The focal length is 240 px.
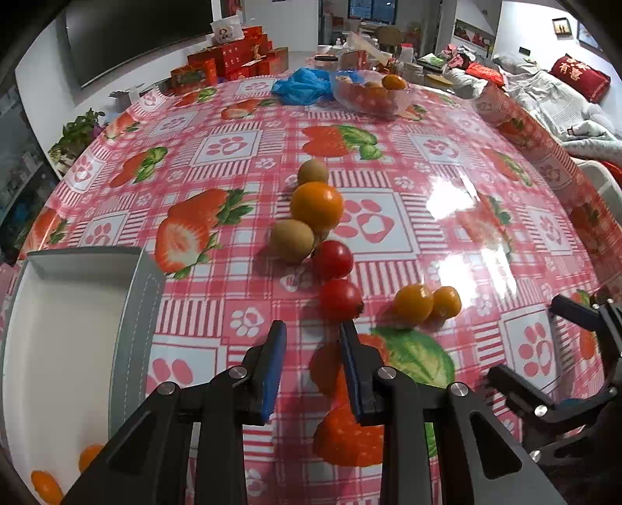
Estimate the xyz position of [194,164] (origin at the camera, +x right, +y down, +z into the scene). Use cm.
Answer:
(-12.8, -11.0, 22.0)

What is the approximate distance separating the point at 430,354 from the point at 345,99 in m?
0.326

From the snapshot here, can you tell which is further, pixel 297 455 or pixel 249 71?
pixel 249 71

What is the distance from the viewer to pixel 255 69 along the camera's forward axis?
1.770 m

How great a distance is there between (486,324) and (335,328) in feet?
0.350

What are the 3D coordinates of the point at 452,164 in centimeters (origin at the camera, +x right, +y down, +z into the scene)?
(16.2, -11.8, 22.6)

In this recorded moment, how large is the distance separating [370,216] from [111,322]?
0.699ft

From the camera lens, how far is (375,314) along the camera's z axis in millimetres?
137

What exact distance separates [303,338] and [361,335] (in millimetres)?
33

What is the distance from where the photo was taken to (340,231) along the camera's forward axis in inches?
6.66

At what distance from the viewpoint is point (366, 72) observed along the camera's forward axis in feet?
0.981

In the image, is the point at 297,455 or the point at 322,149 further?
the point at 322,149

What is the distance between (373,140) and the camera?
0.791 feet

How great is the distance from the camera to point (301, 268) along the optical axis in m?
0.153

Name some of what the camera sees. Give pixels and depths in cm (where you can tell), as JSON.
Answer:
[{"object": "grey tray", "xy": [131, 295], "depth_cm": 10.5}, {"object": "dark screen", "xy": [136, 35]}, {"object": "brown fruit", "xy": [292, 240], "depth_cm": 13.9}]

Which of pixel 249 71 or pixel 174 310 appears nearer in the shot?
pixel 174 310

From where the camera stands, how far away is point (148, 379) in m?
0.110

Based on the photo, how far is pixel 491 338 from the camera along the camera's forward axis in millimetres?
124
